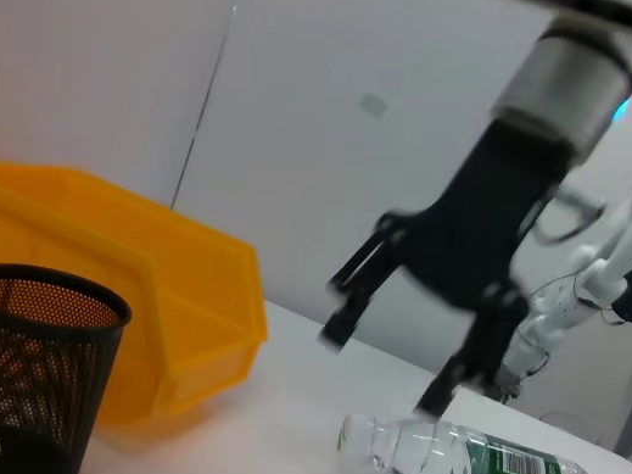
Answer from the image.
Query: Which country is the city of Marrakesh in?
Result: Marrakesh is in Morocco.
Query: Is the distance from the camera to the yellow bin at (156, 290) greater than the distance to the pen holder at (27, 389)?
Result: yes
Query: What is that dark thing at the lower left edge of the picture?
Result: It's a black mesh cup, like a pen holder.
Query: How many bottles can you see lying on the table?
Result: There is one bottle.
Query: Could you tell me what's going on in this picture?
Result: A blurry black robot gripper hangs over a white table holding a clear bottle on its side, a yellow-orange bin and a black mesh cup, with another robot arm in the background.
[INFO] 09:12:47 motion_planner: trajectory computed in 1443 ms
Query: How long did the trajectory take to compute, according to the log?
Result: 1443 ms
